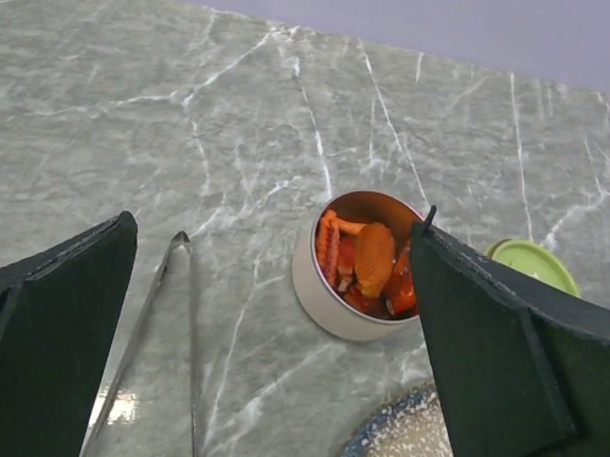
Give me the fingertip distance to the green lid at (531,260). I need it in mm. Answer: About 436 millimetres
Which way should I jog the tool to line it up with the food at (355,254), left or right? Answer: Right
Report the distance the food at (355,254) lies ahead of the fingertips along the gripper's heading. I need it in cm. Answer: About 11.8 centimetres
